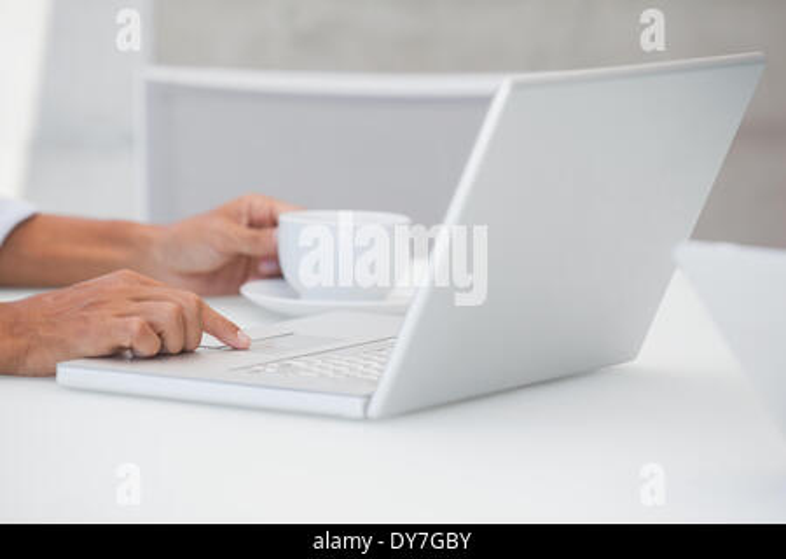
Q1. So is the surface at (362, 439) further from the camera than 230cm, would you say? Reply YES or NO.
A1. NO

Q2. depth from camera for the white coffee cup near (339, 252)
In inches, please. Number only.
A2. 61.8

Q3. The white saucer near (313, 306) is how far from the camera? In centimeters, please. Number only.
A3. 156.2

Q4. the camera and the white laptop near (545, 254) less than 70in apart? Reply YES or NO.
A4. YES

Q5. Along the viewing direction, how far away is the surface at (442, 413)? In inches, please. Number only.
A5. 49.8

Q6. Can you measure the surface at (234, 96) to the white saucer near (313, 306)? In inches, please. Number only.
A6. 32.9

